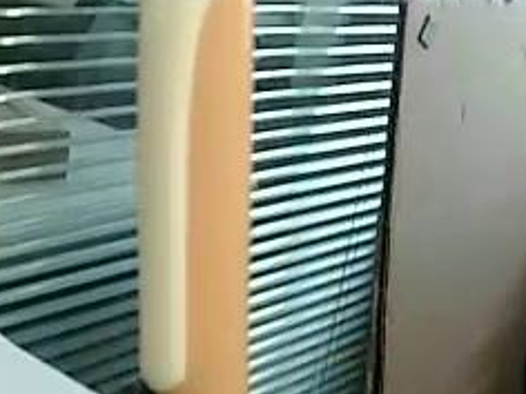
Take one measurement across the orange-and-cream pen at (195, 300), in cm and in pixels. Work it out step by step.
Real span ~ 1.4 cm
Endpoints: (139, 299), (246, 301)
Apparent span = sqrt((246 - 139)**2 + (301 - 299)**2) = 107 px
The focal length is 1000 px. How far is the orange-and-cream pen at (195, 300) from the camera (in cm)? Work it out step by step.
Depth = focal length * real span / apparent span = 1000 * 1.4 / 107 = 13.1 cm
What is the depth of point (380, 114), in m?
1.05
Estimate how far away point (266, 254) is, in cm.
100.7
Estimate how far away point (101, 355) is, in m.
0.91
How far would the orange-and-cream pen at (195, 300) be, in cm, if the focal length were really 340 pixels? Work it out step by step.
Depth = focal length * real span / apparent span = 340 * 1.4 / 107 = 4.4 cm
